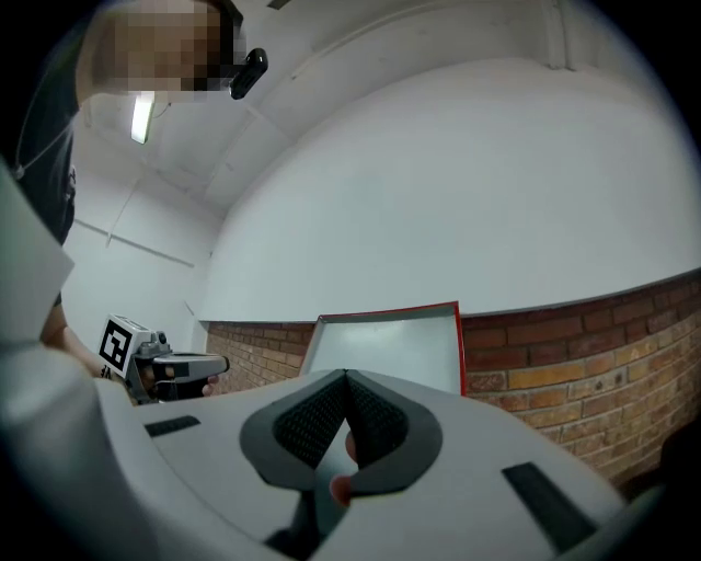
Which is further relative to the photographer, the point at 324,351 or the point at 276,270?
the point at 276,270

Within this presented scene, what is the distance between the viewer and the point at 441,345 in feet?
1.03

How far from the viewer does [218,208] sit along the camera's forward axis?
218.2 cm

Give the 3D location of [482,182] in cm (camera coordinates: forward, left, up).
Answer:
(34.2, -36.1, 27.3)

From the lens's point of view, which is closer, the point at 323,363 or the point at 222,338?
the point at 323,363

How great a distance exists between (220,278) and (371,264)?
1.66 metres

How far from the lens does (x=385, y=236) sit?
476 mm

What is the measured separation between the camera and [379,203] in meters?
0.53

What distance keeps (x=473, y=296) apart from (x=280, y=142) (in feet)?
6.97

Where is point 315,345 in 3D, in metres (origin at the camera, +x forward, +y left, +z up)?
(0.494, 0.109, -0.200)

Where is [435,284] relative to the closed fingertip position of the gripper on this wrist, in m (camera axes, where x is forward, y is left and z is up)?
(0.254, -0.204, 0.048)

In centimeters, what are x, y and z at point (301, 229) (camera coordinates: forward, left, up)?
(74.7, 23.2, 24.9)

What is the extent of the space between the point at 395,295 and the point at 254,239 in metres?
1.13

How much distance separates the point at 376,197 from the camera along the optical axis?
0.54m

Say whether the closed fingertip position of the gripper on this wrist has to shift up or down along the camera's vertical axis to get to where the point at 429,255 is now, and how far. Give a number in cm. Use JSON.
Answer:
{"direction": "up", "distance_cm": 11.8}

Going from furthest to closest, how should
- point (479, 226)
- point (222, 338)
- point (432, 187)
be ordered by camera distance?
point (222, 338), point (432, 187), point (479, 226)

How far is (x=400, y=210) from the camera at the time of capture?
0.47 meters

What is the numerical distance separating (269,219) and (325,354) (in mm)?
982

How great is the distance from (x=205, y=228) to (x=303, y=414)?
3.10 metres

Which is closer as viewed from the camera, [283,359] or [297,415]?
[297,415]

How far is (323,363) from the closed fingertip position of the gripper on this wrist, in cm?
40.8

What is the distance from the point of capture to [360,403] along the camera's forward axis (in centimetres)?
8.9

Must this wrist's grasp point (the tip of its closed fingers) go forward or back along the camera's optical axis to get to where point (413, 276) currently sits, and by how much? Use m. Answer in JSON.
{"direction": "forward", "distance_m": 0.289}

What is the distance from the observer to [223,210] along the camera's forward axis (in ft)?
7.37

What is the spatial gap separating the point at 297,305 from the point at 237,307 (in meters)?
0.66

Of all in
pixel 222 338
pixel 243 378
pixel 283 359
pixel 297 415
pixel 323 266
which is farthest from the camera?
pixel 222 338

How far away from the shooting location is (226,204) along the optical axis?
7.059ft
